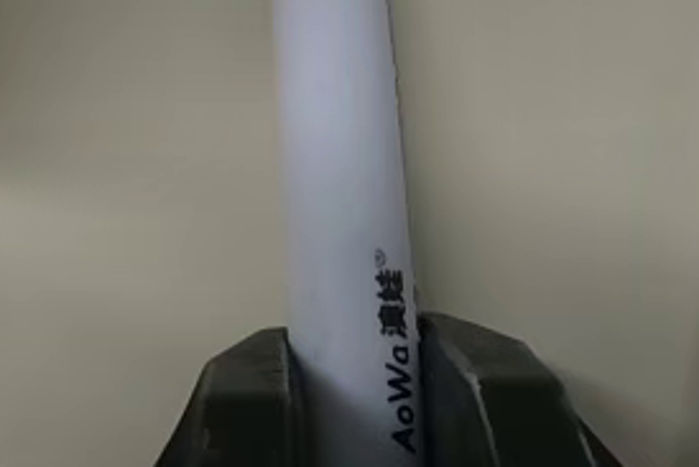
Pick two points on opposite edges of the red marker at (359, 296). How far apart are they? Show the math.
Actual size ≈ 1.2 cm
Edge pixels: (293, 301), (415, 293)
Size in pixels = √((415 − 293)² + (301 − 293)²) = 122 px
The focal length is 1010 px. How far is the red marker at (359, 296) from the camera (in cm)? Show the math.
Distance from the camera = focal length × actual size ÷ size in pixels = 1010 × 1.2 ÷ 122 = 9.9 cm
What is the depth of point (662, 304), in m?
0.116
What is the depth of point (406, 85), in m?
0.122
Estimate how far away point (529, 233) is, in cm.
11.8
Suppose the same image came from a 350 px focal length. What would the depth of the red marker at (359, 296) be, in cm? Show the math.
Distance from the camera = focal length × actual size ÷ size in pixels = 350 × 1.2 ÷ 122 = 3.4 cm
